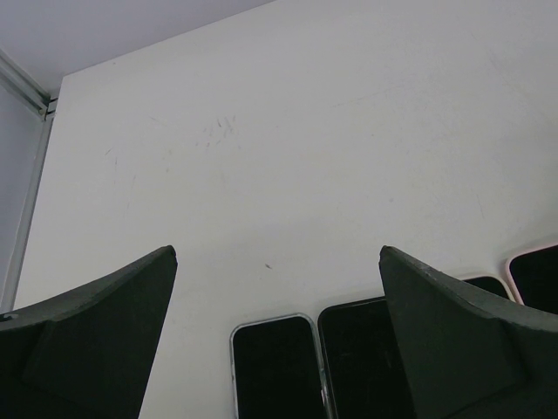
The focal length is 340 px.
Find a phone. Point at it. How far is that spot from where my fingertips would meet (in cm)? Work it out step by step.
Where the fingertips would meet: at (277, 254), depth ≈ 14.9 cm
Phone: at (277, 371), depth ≈ 27.3 cm
Ahead = object depth - fingertip depth = 27.3 - 14.9 = 12.4 cm
Right of the fingertips ≈ -0.1 cm
Down from the fingertips ≈ 10.8 cm
Total distance = √(ahead² + right² + down²) = √(12.4² + (-0.1)² + 10.8²) = 16.4 cm
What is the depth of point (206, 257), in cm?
34.9
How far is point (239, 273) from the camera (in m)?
0.33
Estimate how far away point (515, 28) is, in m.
0.39
